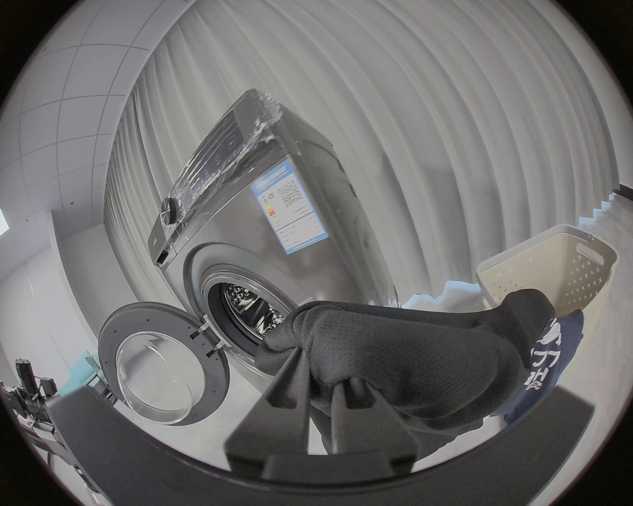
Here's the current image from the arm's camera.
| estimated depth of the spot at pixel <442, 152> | 50.9 centimetres. |
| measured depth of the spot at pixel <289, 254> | 24.0 centimetres. |
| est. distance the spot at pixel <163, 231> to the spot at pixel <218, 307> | 26.0 centimetres. |
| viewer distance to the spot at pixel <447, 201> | 59.9 centimetres. |
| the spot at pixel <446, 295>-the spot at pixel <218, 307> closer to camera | The spot at pixel <218, 307>. |
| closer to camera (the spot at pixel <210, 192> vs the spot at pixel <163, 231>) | The spot at pixel <210, 192>. |
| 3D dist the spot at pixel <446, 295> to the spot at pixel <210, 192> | 101.5 centimetres. |
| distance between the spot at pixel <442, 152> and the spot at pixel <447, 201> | 20.1 centimetres. |
